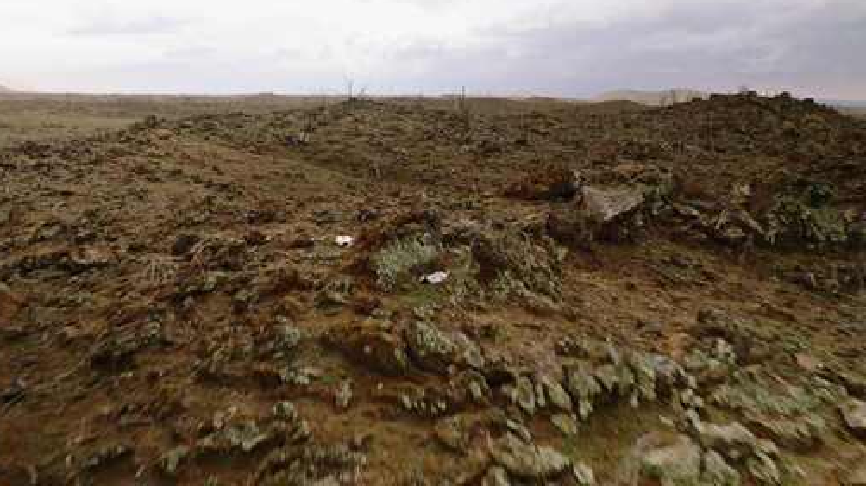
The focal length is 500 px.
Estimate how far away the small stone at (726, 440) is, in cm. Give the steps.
Endpoints: (697, 424), (752, 451)
Real size ~ 33.0 cm
Size in the image = sqrt((752 - 697)**2 + (451 - 424)**2) = 61 px
Distance = focal length * real size / size in the image = 500 * 33.0 / 61 = 270.5 cm
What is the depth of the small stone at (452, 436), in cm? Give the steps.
Endpoints: (455, 414), (455, 452)
Real size ~ 19.3 cm
Size in the image = 452 - 414 = 38 px
Distance = focal length * real size / size in the image = 500 * 19.3 / 38 = 253.9 cm
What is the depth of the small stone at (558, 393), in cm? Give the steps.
Endpoints: (543, 376), (569, 411)
Real size ~ 24.9 cm
Size in the image = sqrt((569 - 543)**2 + (411 - 376)**2) = 44 px
Distance = focal length * real size / size in the image = 500 * 24.9 / 44 = 283.0 cm
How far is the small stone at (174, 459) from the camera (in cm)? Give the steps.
Endpoints: (185, 444), (165, 473)
Real size ~ 17.2 cm
Size in the image = sqrt((185 - 165)**2 + (473 - 444)**2) = 35 px
Distance = focal length * real size / size in the image = 500 * 17.2 / 35 = 245.7 cm
